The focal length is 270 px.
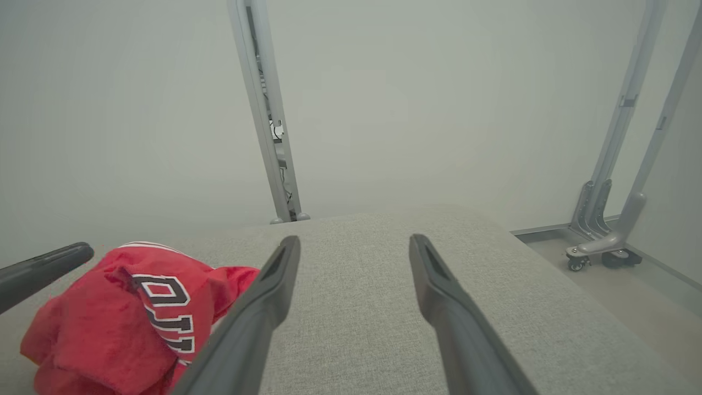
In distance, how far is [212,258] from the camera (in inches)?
14.96

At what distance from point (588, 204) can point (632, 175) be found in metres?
0.16

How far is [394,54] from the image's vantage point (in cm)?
67.3

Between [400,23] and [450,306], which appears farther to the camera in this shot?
[400,23]

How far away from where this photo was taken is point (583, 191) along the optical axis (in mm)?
906

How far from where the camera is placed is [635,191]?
756 millimetres

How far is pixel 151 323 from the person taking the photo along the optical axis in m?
0.18

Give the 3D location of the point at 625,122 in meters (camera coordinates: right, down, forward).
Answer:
(0.839, -0.231, 0.815)

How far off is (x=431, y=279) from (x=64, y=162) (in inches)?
35.75

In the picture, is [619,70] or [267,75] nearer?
[267,75]

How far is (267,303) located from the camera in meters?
0.07

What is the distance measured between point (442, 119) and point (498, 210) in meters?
0.38

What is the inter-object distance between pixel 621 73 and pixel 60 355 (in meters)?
1.21

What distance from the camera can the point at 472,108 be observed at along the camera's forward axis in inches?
29.54

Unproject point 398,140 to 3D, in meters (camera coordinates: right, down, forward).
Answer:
(0.129, -0.154, 0.756)

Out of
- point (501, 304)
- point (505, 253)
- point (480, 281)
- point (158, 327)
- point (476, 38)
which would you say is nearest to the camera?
point (158, 327)

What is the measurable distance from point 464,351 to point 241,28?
727 millimetres

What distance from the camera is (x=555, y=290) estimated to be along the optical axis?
0.970ft

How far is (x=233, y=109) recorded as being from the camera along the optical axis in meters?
0.66

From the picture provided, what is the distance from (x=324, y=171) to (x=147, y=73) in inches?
17.76

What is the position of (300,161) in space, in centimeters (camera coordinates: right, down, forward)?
(-13.7, -9.6, 74.3)

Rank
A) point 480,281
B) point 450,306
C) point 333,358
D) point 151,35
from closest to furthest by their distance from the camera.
point 450,306 < point 333,358 < point 480,281 < point 151,35

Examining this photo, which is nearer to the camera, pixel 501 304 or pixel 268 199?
pixel 501 304
